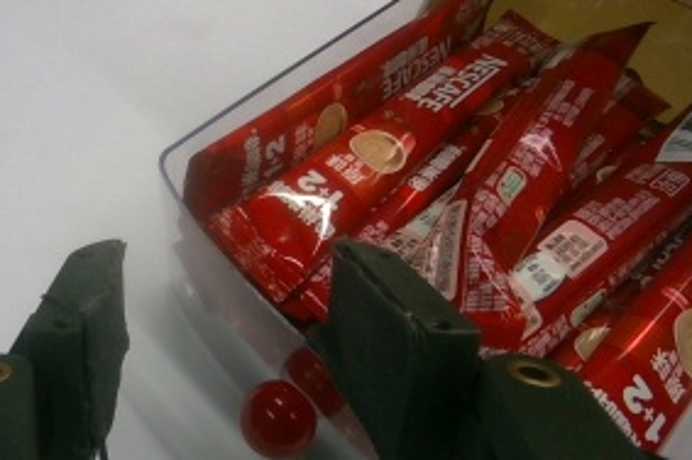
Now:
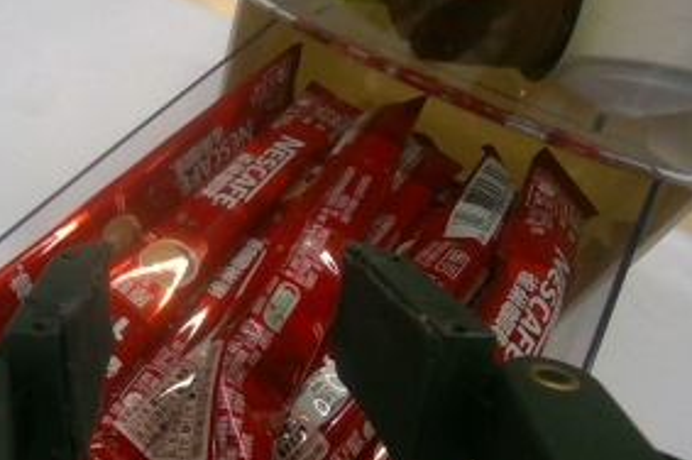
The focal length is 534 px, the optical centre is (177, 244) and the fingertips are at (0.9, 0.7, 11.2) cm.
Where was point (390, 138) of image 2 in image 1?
[610, 57]
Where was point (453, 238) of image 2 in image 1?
[667, 162]
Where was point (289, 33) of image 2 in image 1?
out of view
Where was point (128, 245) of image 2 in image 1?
[336, 133]
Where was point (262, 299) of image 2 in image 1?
[495, 176]
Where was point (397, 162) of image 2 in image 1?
[614, 83]
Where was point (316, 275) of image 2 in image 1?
[539, 167]
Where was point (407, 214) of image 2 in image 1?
[614, 137]
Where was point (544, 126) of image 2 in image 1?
out of view
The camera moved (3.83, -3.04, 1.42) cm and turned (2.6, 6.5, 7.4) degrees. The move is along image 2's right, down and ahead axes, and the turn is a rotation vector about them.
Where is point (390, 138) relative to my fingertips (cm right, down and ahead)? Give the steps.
In image 1: (610, 57)
Lens distortion: small
Without the rotation = (610, 57) rotated by (-2.6, -6.5, -7.4) degrees = (489, 51)
Disparity in x = 489 - 390 = 99 px
Pixels from centre = 489 - 177 = 312 px
Depth = (focal length * move right - pixels from centre * move ahead) / disparity = (534 * 3.83 - 312 * 1.42) / 99 = (2045.22 - 443.04) / 99 = 1602.18 / 99 = 16.2 cm
Right of the camera = (x - centre x) * depth / focal length = (390 - 177) * 16.2 / 534 = 6.5 cm
Down from the camera = (y - centre y) * depth / focal length = (138 - 244) * 16.2 / 534 = -3.2 cm
From the fingertips = (right, down, depth) - fingertips = (6.5, -3.2, 16.2) - (0.9, 0.7, 11.2) = (5.6, -3.9, 5.0) cm
Is that point where the fingertips would close? no
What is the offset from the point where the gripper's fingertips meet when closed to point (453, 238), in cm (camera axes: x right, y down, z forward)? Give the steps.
In image 1: (667, 162)
Lens distortion: small
Without the rotation = (667, 162) rotated by (-2.6, -6.5, -7.4) degrees = (551, 140)
Disparity in x = 551 - 453 = 98 px
Pixels from centre = 551 - 177 = 374 px
Depth = (focal length * move right - pixels from centre * move ahead) / disparity = (534 * 3.83 - 374 * 1.42) / 98 = (2045.22 - 531.08) / 98 = 1514.14 / 98 = 15.5 cm
Right of the camera = (x - centre x) * depth / focal length = (453 - 177) * 15.5 / 534 = 8.0 cm
Down from the camera = (y - centre y) * depth / focal length = (238 - 244) * 15.5 / 534 = -0.2 cm
From the fingertips = (right, down, depth) - fingertips = (8.0, -0.2, 15.5) - (0.9, 0.7, 11.2) = (7.1, -0.9, 4.3) cm
Is that point where the fingertips would close? no
